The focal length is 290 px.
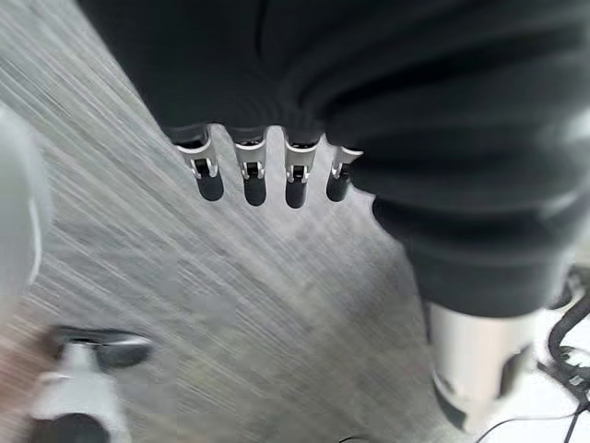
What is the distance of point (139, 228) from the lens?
22.11 inches

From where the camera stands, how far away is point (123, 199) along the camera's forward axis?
538mm

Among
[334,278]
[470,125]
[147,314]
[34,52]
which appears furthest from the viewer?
[334,278]

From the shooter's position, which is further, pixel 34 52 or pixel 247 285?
pixel 247 285

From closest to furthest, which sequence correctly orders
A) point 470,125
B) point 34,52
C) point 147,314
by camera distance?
point 470,125, point 34,52, point 147,314

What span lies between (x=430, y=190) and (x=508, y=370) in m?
0.055

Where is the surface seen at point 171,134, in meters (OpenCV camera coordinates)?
(-0.048, -0.038, 0.108)

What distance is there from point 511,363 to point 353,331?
89.6cm

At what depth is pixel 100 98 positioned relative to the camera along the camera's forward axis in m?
0.487

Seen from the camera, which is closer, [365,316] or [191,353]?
[191,353]

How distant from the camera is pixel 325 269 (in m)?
0.814

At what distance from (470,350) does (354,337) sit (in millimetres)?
910

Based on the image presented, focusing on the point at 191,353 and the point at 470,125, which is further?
the point at 191,353

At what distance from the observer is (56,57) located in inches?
17.61

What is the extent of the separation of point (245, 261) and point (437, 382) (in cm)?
61.7

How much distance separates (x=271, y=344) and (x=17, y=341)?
20.00 inches

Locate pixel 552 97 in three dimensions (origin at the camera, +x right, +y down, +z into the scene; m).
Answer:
(0.038, -0.021, 0.044)

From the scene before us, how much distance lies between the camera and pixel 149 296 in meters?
0.598

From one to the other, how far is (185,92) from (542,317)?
10.9 cm

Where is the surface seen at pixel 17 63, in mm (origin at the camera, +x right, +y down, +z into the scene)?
(-426, -261, 425)

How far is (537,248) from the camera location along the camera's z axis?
0.057m

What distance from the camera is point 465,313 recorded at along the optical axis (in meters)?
0.074

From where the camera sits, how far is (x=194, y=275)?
2.078 ft
